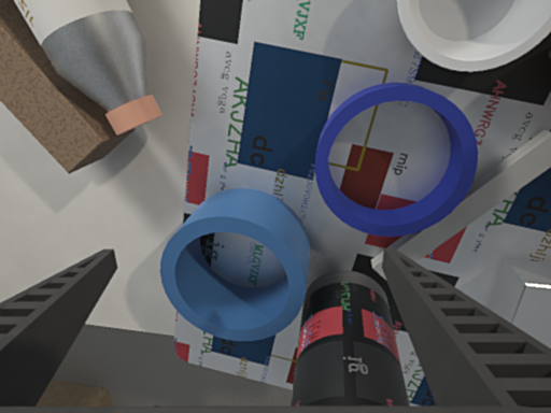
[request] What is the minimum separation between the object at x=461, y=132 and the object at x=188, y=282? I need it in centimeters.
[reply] 2.8 centimeters
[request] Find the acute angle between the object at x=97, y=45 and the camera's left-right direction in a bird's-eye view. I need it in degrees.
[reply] 67°
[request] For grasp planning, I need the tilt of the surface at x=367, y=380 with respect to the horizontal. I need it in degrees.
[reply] 90°
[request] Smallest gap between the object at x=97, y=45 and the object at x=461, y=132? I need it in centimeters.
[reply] 9.7 centimeters
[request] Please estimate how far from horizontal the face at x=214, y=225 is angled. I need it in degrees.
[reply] 0°
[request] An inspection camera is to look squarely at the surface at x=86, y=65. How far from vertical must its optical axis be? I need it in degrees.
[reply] 27°
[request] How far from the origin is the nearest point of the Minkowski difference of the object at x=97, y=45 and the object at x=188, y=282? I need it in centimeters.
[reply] 6.3 centimeters
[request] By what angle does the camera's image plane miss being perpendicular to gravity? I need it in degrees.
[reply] 25°
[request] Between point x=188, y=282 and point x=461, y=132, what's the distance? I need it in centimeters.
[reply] 19.8 centimeters
